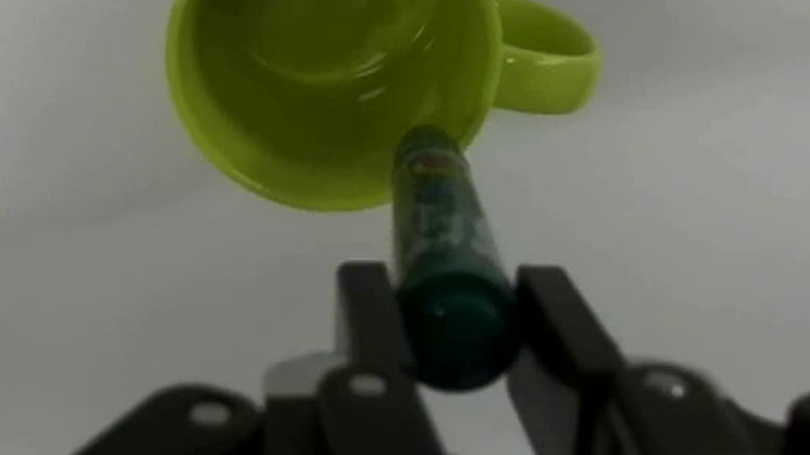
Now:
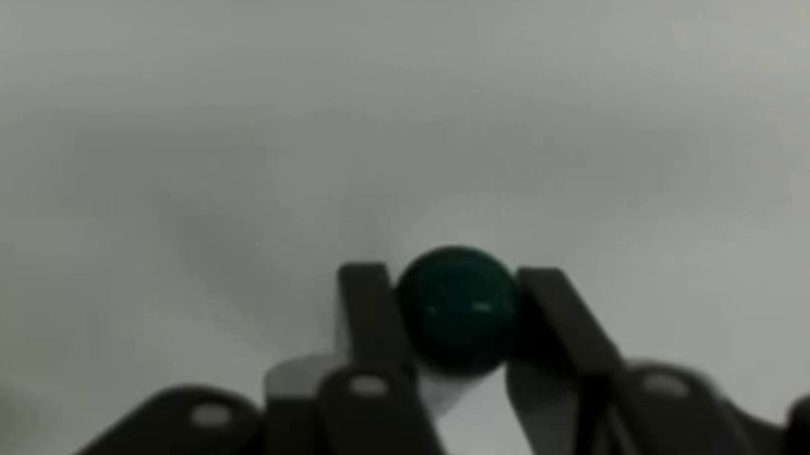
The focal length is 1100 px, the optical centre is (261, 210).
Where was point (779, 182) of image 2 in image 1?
out of view
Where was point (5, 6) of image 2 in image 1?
out of view
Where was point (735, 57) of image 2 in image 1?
out of view
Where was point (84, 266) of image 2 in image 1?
out of view
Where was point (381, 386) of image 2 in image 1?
on the gripper
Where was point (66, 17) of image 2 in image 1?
out of view
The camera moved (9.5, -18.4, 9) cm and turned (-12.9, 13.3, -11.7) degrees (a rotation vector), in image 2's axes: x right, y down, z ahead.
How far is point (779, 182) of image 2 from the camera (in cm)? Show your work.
In image 1: out of view, so can't triangulate
Depth: about 23.0 cm
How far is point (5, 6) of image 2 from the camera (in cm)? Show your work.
In image 1: out of view, so can't triangulate
Depth: about 19.7 cm
